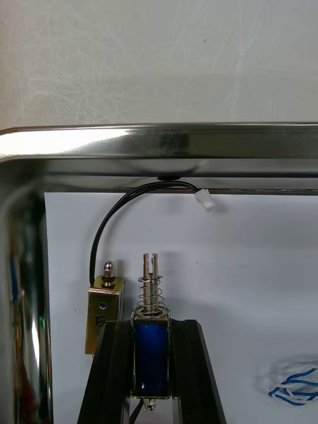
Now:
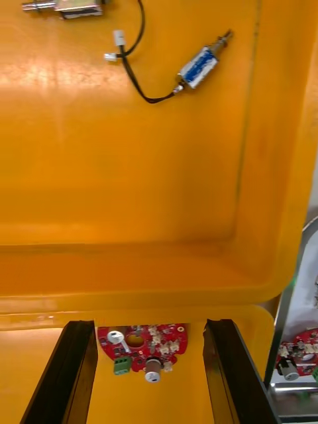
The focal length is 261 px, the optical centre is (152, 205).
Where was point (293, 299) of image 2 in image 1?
[56, 365]
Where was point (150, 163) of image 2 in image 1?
out of view
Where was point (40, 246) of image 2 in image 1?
out of view
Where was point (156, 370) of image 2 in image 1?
out of view
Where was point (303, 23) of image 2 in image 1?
out of view
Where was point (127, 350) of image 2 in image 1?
out of view
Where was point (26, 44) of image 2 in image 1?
out of view
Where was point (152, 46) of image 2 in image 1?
out of view
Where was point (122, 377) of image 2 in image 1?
out of view
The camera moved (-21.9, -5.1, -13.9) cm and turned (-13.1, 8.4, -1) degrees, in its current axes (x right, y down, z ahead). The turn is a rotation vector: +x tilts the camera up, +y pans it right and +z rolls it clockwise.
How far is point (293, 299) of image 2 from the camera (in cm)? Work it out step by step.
Match in image 1: (56, 365)
Lens distortion: small
Without the rotation = (56, 365) rotated by (13.1, -8.4, 1) degrees = (21, 297)
Parallax in x = 21 - 293 = -272 px
Pixels from centre = 21 - 152 = -131 px
Depth = (focal length * move right - pixels from centre * move ahead) / parallax = (261 * (-21.9) - (-131) * (-13.9)) / (-272) = (-5715.9 - 1820.9) / (-272) = -7536.8 / (-272) = 27.7 cm
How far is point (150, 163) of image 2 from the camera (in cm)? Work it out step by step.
Match in image 1: out of view, so can't triangulate
Depth by eye: about 21.9 cm
